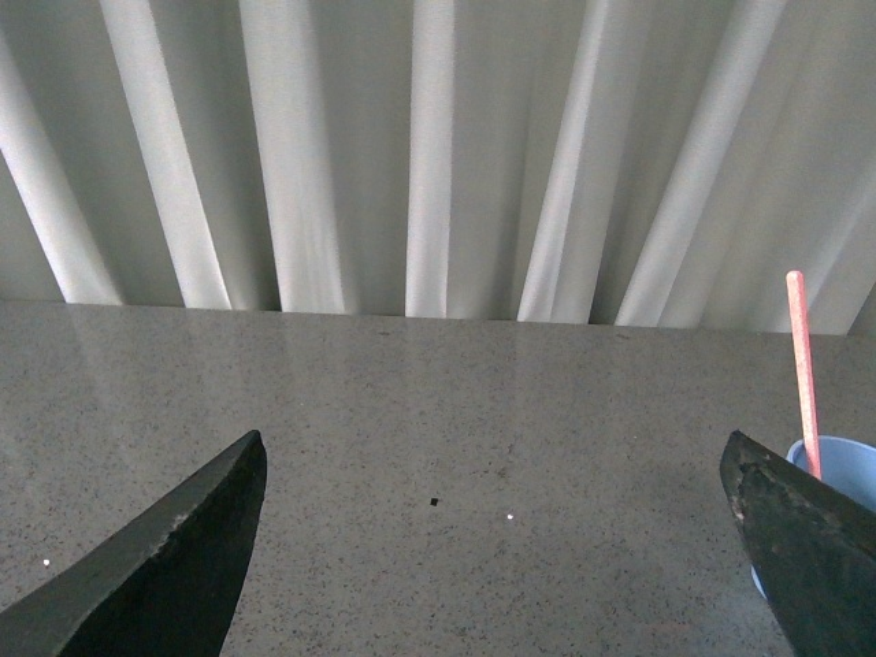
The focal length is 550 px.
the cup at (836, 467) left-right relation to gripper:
right
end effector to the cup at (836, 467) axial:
0.18 metres
